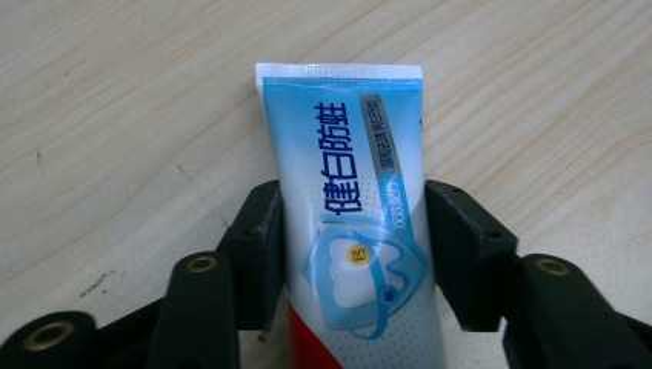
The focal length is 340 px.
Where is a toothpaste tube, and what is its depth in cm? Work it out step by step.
Position in the image: (343, 108)
Opposite edges: (285, 220), (424, 209)
Apparent size = √((424 − 285)² + (220 − 209)²) = 139 px
Real size ≈ 3.5 cm
Distance = focal length × real size ÷ apparent size = 340 × 3.5 ÷ 139 = 8.6 cm
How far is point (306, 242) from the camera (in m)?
0.08
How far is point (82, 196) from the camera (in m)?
0.12
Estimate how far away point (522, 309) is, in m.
0.06
